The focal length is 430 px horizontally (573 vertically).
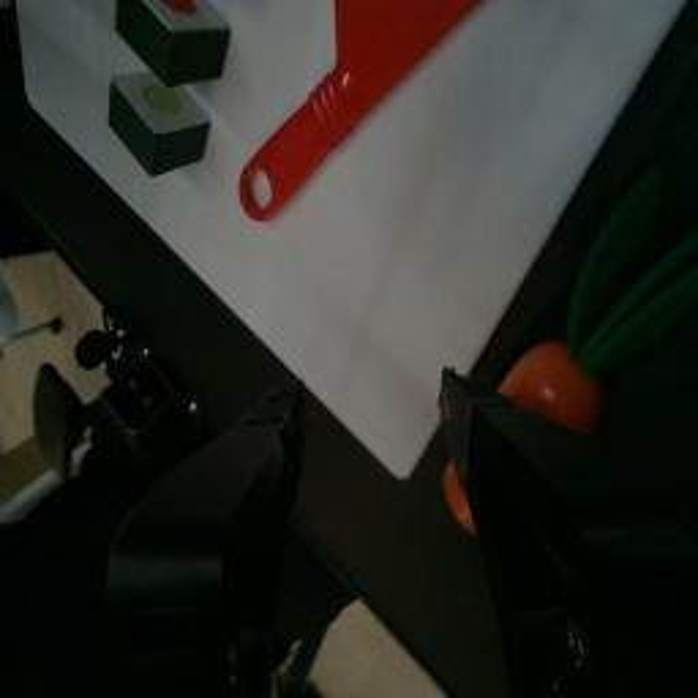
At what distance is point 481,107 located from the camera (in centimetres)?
17.3

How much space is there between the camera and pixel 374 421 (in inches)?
10.25

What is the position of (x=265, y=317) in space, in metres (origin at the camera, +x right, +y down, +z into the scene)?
(-0.055, -0.016, 0.283)

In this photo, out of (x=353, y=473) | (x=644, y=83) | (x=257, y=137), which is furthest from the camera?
(x=353, y=473)

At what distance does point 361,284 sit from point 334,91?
74 mm

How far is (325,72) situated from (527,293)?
0.12 metres

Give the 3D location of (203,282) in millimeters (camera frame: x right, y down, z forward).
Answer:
(-106, -37, 310)

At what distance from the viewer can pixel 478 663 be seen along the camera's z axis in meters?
0.28

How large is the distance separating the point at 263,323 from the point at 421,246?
124 millimetres

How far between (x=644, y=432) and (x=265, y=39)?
22.4 cm

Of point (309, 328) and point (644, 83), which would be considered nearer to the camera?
point (644, 83)

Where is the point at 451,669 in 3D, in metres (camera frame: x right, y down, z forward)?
(0.073, 0.170, 0.301)

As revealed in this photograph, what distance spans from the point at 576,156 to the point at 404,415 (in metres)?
0.13

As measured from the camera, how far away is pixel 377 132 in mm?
200

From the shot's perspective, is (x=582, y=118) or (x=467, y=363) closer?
(x=582, y=118)

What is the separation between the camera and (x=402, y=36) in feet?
0.58

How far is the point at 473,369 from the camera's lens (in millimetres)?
214

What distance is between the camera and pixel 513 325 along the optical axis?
196mm

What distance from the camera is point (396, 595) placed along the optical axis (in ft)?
1.01

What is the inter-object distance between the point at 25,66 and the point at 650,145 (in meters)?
0.42

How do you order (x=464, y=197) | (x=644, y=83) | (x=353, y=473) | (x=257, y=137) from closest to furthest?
(x=644, y=83), (x=464, y=197), (x=257, y=137), (x=353, y=473)

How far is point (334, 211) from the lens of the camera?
0.746ft

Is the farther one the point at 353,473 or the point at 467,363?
the point at 353,473
